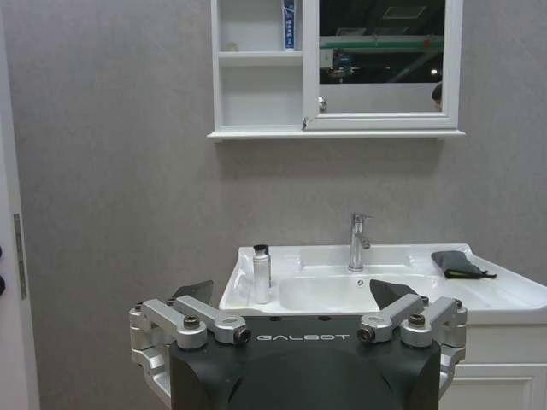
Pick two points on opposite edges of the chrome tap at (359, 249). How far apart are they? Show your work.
True size ≈ 18.9 cm
Opposite edges: (358, 271), (362, 214)
Size in pixels = √((362 − 358)² + (271 − 214)²) = 57 px
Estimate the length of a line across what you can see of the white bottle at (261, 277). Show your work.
True size ≈ 14.8 cm
Opposite edges: (261, 245), (261, 303)
Size in pixels = 303 − 245 = 58 px
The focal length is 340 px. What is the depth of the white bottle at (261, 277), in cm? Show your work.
Depth = focal length × true size / size in pixels = 340 × 14.8 / 58 = 86.8 cm
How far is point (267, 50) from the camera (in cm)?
107.3
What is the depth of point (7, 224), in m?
0.591
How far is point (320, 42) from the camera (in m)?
0.994
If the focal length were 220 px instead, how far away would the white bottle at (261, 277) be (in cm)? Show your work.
Depth = focal length × true size / size in pixels = 220 × 14.8 / 58 = 56.1 cm
